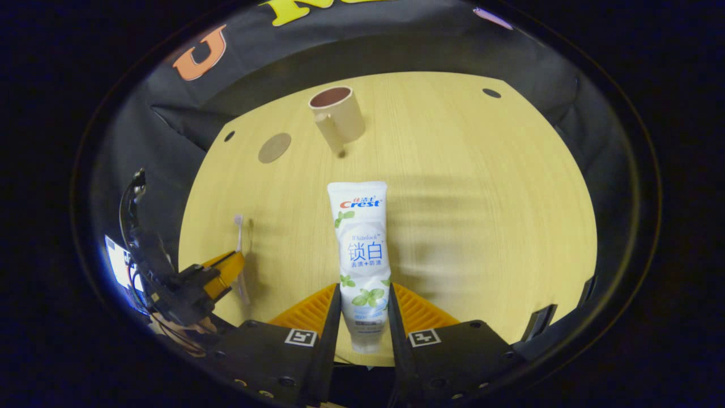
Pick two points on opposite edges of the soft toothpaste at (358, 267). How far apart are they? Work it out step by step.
Actual size ≈ 3.6 cm
Edges: (339, 268), (390, 266)
Size in the image = √((390 − 339)² + (268 − 266)²) = 51 px
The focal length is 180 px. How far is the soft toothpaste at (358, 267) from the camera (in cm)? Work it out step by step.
Distance = focal length × actual size ÷ size in the image = 180 × 3.6 ÷ 51 = 12.7 cm
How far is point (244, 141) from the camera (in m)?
0.42
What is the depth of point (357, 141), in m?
0.31
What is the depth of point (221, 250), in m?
0.31
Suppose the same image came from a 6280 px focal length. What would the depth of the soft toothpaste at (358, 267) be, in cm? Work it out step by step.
Distance = focal length × actual size ÷ size in the image = 6280 × 3.6 ÷ 51 = 443.3 cm
